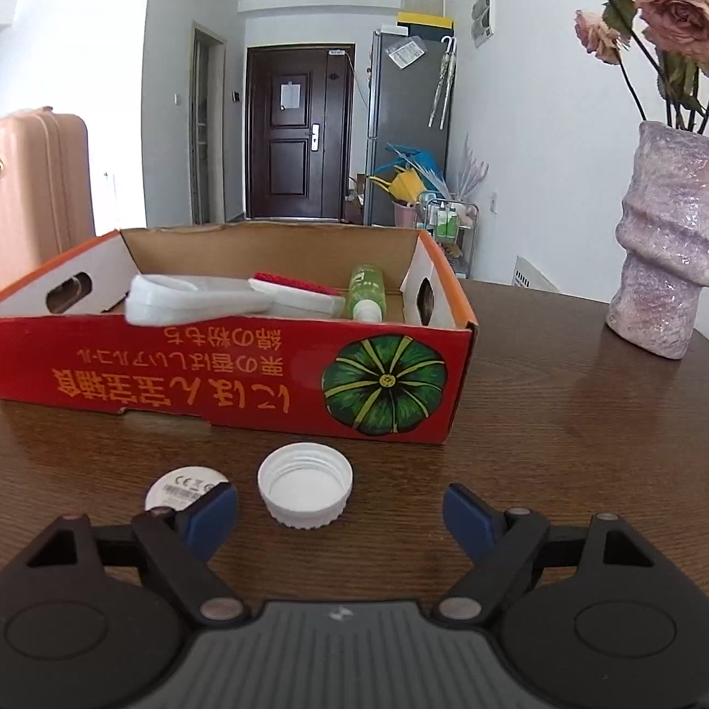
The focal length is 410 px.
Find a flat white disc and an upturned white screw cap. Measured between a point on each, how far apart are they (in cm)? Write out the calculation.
Flat white disc: at (183, 485), depth ~ 17.2 cm
Upturned white screw cap: at (304, 491), depth ~ 16.8 cm
Offset in the image plane ~ 5.6 cm
Depth offset = 17.2 - 16.8 = 0.4 cm
Distance = sqrt(offset in the image plane**2 + depth offset**2) = sqrt(5.6**2 + 0.4**2) = 5.6 cm
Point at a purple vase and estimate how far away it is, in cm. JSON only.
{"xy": [669, 245], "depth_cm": 27.4}
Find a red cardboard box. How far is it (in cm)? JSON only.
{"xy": [211, 382], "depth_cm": 19.9}
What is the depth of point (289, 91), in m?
3.48
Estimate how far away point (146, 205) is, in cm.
228.9
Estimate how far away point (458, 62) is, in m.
1.90
